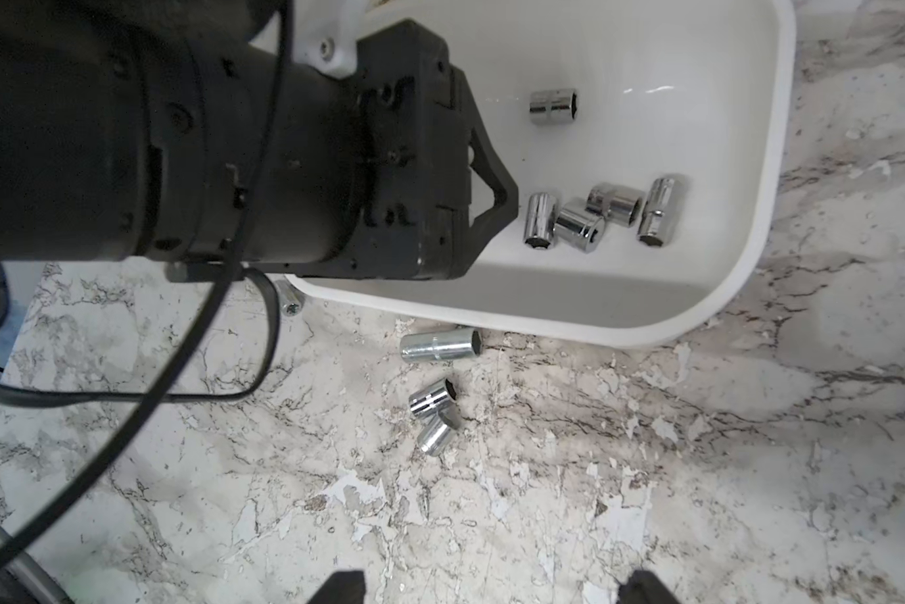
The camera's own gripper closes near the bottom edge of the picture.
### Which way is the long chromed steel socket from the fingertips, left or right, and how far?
2.4 centimeters to the left.

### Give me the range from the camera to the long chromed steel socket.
26.2 centimeters.

